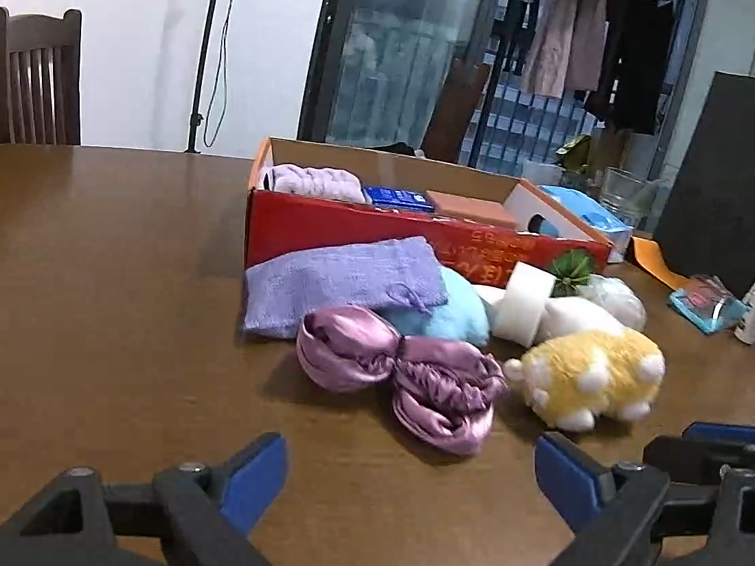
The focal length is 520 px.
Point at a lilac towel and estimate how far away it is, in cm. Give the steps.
Location: (341, 283)
Opposite edges: (245, 303), (443, 268)
Span in pixels = √((443 − 245)² + (303 − 268)²) = 201 px
Real span ≈ 13.5 cm
Depth = focal length × real span ÷ span in pixels = 520 × 13.5 ÷ 201 = 34.9 cm
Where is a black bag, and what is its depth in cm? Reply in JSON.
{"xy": [753, 187], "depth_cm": 56.2}
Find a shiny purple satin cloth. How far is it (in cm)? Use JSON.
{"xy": [402, 379], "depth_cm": 28.6}
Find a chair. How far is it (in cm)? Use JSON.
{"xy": [35, 77], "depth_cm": 73.6}
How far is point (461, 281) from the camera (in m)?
0.38
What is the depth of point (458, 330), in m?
0.35
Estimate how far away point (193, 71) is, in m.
1.67
